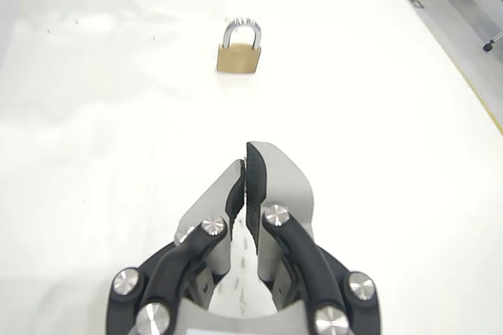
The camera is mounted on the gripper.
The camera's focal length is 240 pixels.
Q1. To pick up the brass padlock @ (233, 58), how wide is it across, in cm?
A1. It's about 4.1 cm across.

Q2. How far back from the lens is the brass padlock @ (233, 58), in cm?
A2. Somewhere near 25.4 cm.

